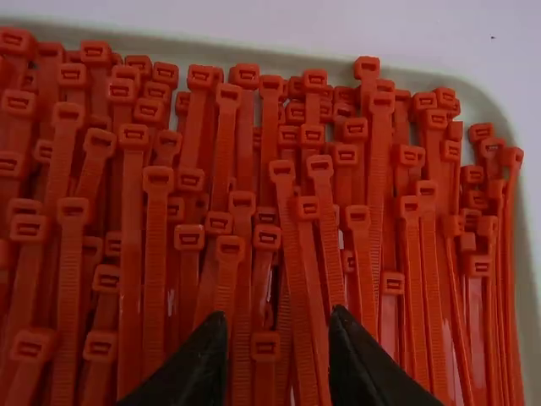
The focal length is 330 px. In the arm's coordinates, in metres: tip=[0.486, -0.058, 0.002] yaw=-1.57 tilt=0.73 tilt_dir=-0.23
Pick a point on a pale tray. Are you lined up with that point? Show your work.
Pale tray: at (287, 57)
Spot straight below the gripper: (271, 321)
Offset right in the picture ≈ 0.006 m
Offset up in the picture ≈ 0.099 m
Picture right, in the arm's axes = (cos(yaw), sin(yaw)) = (cos(-1.57), sin(-1.57)) = (0.001, -1.000)
Picture up, in the arm's axes = (-sin(yaw), cos(yaw)) = (1.000, 0.001)
Move = offset right · picture right + offset up · picture up = 0.006 · (0.001, -1.000) + 0.099 · (1.000, 0.001) = (0.099, -0.006) m
New position = tip + move = (0.486, -0.058) + (0.099, -0.006) = (0.585, -0.064) m
Length of the move = √(0.099² + (-0.006)²) = 0.099 m
Lined up (within 0.02 m)? 0.099 ≥ 0.02, so no
